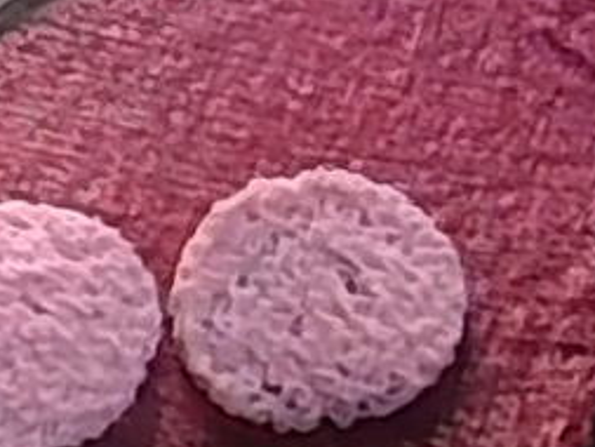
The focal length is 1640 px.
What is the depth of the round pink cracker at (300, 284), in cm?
45.5
